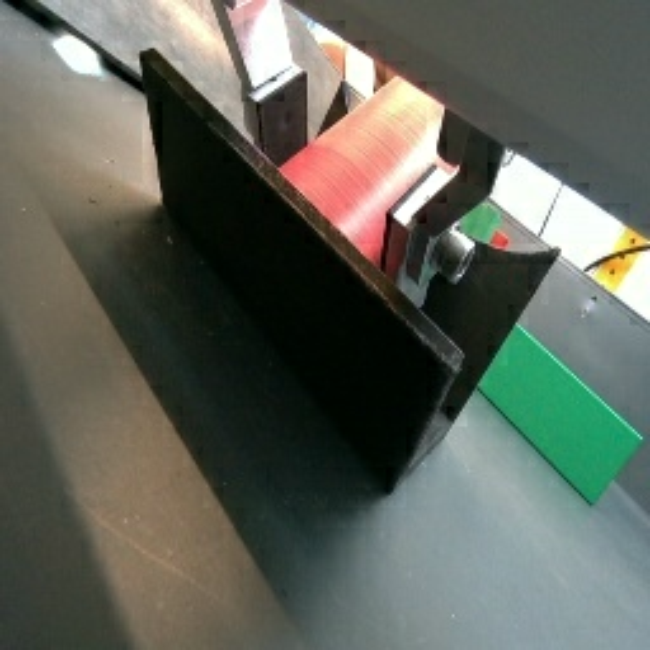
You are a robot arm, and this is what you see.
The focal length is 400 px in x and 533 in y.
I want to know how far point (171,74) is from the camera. Roughly 12.0 cm.
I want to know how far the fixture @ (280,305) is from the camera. Roughly 11.6 cm.
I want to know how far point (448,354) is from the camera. Roughly 7.9 cm.
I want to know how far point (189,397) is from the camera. Roughly 8.6 cm.
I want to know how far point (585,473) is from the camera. Roughly 28.8 cm.
